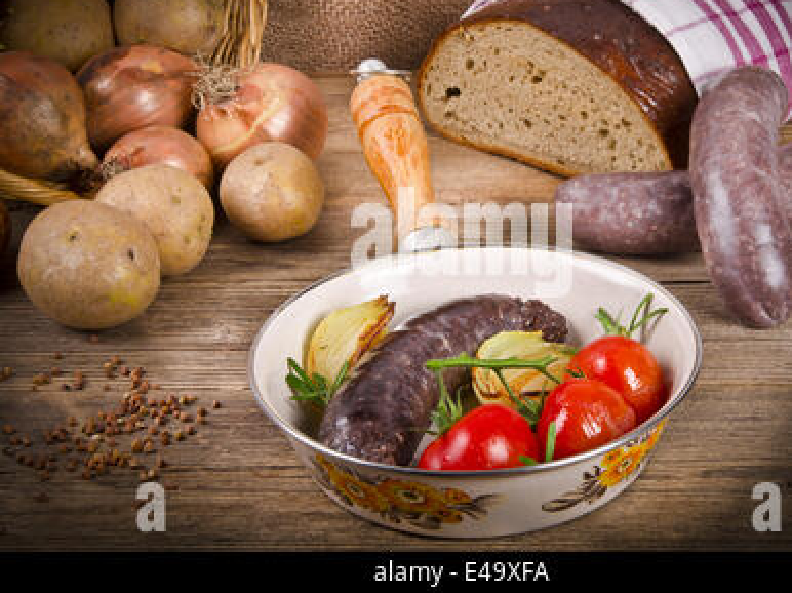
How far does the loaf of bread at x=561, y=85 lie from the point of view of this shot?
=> approximately 0.762m
